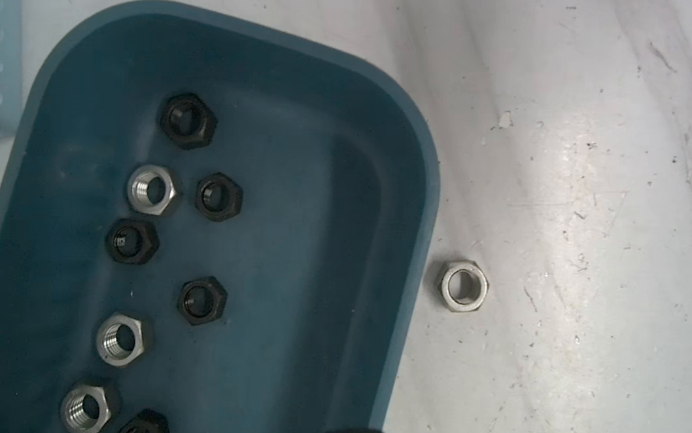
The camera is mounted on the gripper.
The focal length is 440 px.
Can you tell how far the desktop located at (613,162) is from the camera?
about 23.6 cm

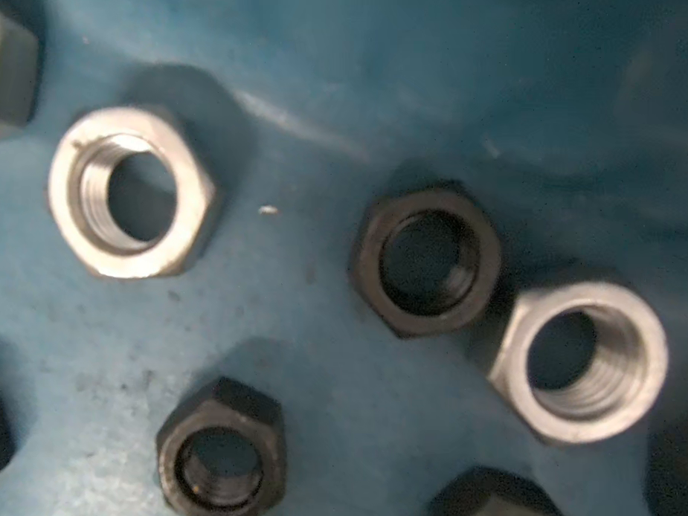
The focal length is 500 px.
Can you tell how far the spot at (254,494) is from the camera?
about 8.1 cm

